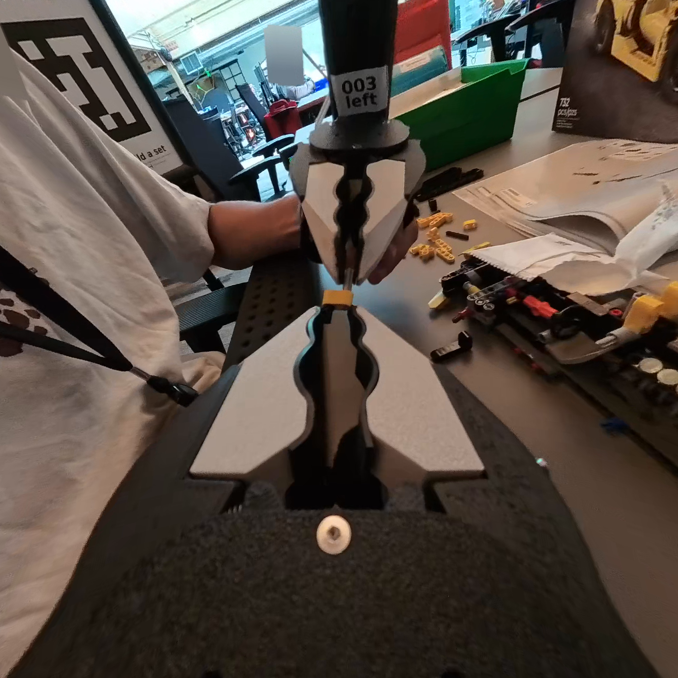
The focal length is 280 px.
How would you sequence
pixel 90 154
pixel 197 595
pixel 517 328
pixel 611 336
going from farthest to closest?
pixel 90 154, pixel 517 328, pixel 611 336, pixel 197 595

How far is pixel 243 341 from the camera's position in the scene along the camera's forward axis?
29.1 centimetres

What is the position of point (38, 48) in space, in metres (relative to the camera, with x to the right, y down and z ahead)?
(-0.434, -0.420, 0.410)

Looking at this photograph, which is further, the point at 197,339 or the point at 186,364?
the point at 197,339

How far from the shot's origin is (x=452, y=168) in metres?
0.474

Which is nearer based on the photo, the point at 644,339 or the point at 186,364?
the point at 644,339

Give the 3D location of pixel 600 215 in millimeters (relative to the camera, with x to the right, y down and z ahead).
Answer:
(202, -95, 219)

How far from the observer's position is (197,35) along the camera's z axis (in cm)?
444.9

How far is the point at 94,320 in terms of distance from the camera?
23.2 centimetres

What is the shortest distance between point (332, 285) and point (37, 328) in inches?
10.25

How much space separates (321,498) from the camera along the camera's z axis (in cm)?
17.0

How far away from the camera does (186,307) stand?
0.481m

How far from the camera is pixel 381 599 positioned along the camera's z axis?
4.2 centimetres

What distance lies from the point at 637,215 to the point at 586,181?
168 mm

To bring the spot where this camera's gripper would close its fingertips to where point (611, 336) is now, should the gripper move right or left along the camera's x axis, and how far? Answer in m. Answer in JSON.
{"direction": "right", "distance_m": 0.138}

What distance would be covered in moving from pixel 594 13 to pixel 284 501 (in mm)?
642

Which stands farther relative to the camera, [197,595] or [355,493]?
[355,493]

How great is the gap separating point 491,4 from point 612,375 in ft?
15.278

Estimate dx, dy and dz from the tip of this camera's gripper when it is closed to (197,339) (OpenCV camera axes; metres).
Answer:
(-0.229, 0.017, 0.311)

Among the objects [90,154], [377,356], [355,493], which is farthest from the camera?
[90,154]

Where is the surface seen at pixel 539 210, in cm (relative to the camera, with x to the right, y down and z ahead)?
(22.5, -14.4, 31.8)

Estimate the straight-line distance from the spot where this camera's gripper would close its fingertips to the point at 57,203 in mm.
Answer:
272

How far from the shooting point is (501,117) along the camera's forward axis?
1.559 feet

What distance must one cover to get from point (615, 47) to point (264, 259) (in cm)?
51.4

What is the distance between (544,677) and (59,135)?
1.395 ft

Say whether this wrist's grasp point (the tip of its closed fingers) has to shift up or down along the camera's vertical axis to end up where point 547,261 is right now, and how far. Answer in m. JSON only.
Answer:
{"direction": "up", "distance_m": 0.039}

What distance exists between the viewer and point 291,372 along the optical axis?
0.092 meters
